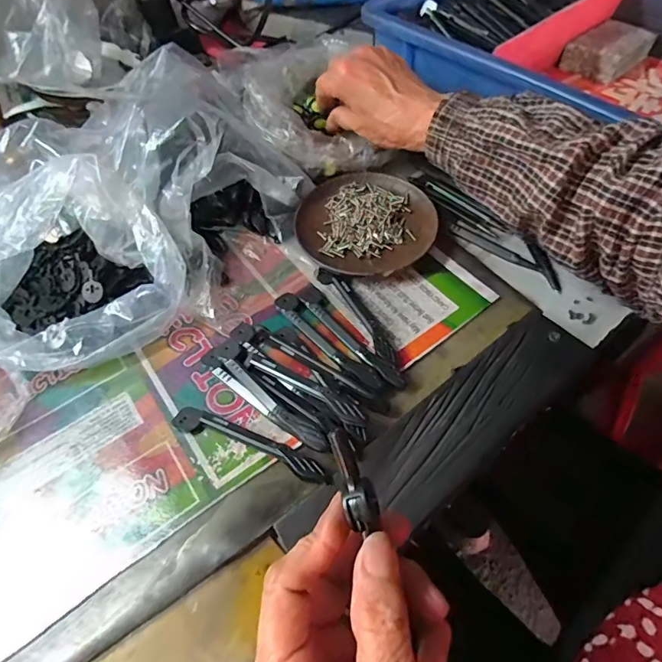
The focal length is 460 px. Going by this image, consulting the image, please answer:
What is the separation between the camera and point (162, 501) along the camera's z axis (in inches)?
10.75

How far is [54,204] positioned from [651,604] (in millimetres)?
489

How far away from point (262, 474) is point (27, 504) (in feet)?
0.46

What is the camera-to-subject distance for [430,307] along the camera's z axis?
345mm

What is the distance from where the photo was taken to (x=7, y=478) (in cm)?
28.8

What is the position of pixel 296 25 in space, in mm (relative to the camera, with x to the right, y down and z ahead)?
(-43, -389, 575)

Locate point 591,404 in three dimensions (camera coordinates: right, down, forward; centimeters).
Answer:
(53.0, 14.8, 94.2)

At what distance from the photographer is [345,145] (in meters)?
0.42

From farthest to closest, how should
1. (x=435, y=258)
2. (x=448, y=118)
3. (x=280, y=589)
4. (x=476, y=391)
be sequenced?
(x=435, y=258), (x=448, y=118), (x=476, y=391), (x=280, y=589)

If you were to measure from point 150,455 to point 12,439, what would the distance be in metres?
0.09

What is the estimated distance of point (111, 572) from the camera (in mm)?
253

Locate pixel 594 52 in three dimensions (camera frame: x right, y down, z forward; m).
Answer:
(0.292, -0.309, 0.499)

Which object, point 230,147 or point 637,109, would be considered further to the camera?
point 637,109

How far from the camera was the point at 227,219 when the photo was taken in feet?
1.32

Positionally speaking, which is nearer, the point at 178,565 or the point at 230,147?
the point at 178,565

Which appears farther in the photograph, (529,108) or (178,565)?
(529,108)

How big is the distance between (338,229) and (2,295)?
25.0 centimetres

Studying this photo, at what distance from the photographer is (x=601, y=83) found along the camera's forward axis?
1.668ft

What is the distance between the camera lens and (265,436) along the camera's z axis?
0.953ft

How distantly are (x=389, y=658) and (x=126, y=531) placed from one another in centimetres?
16.5

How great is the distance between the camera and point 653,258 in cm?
27.5

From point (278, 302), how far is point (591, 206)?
21.7 cm

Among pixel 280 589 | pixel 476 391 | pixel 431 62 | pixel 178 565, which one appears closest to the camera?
pixel 280 589
